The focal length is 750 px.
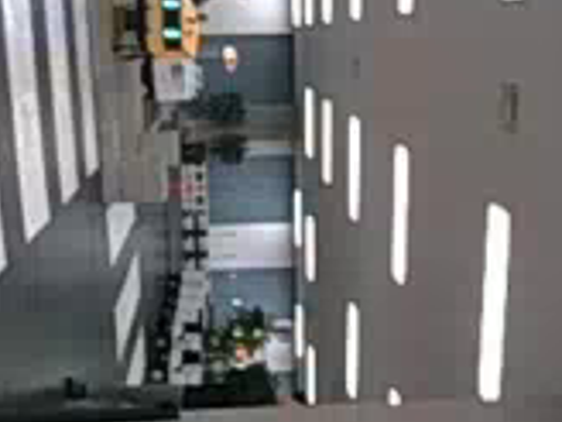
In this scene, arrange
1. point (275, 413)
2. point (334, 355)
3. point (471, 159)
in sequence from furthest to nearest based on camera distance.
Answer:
point (334, 355), point (471, 159), point (275, 413)

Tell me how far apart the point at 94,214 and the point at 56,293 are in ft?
4.699

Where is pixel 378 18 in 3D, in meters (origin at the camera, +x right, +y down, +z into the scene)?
(0.963, -1.895, 7.385)

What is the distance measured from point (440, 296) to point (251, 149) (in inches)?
233.45

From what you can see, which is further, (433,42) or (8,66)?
(433,42)

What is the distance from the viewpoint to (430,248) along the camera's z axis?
5.776 m

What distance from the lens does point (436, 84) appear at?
557.5 centimetres

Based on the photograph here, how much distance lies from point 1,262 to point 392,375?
443.9cm

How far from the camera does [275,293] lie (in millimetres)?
11455

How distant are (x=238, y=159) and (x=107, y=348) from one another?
498.3 centimetres

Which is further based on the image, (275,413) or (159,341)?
(159,341)

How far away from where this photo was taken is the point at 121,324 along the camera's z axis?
7415 millimetres

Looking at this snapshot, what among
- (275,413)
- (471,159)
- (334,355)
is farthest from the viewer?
(334,355)

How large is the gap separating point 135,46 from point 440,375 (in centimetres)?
403.1

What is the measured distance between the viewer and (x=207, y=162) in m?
11.062

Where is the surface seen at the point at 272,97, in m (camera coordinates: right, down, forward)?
(-0.126, -1.644, 10.881)

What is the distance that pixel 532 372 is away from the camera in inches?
155.65

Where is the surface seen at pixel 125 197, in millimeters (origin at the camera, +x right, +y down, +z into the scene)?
(-1422, -123, 6785)

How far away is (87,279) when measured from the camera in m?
5.753

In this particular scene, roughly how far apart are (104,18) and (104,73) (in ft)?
1.634

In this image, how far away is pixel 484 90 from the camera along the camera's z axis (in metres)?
4.568

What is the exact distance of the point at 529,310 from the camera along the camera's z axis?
3.975 meters
